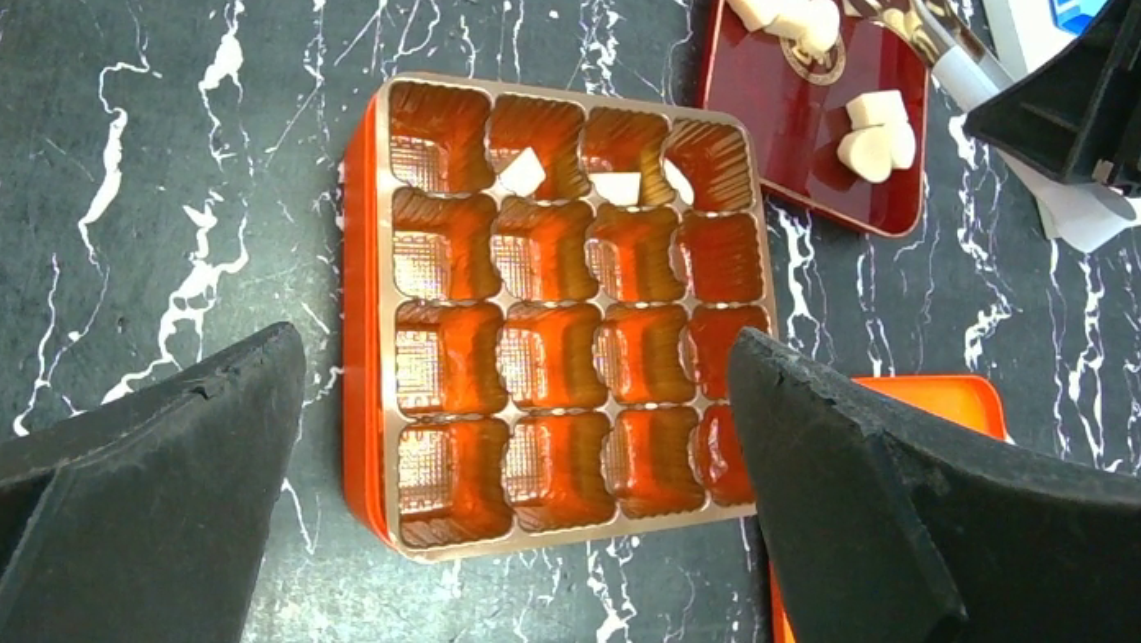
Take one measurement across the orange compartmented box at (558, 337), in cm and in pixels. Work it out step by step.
Real size ≈ 17.8 cm
Endpoints: (557, 541), (560, 92)
Size in pixels = √((560 − 557)² + (541 − 92)²) = 449 px
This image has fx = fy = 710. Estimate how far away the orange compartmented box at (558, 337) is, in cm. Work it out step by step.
Depth = focal length × real size / size in pixels = 710 × 17.8 / 449 = 28.1 cm
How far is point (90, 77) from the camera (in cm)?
28.4
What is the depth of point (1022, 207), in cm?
51.3
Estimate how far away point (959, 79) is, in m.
0.369
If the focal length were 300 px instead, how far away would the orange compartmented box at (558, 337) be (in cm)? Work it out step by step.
Depth = focal length × real size / size in pixels = 300 × 17.8 / 449 = 11.9 cm
